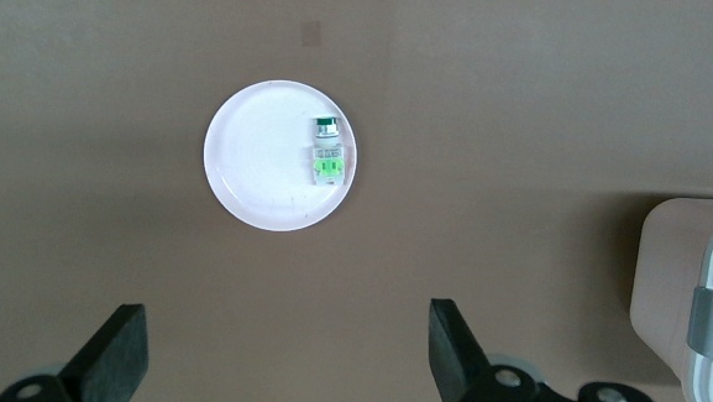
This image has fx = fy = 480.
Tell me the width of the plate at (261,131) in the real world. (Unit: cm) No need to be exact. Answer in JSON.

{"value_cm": 19}

